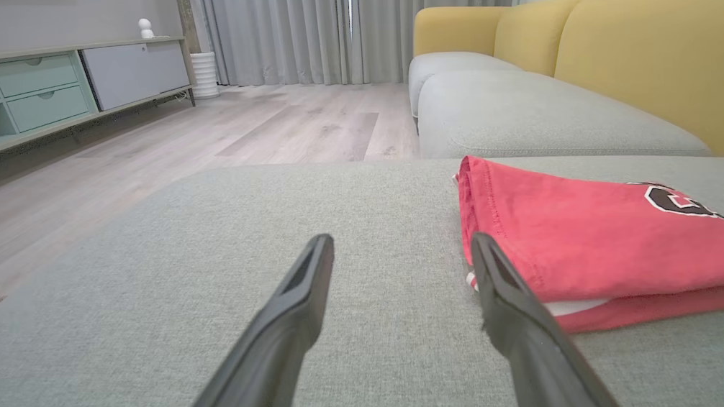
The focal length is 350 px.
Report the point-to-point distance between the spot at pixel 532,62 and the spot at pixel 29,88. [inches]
92.2 in.

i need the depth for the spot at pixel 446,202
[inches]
13.6 in.

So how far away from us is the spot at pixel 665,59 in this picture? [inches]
31.9 in.

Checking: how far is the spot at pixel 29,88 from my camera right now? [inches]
64.4 in.

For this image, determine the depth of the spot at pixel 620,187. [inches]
10.5 in.

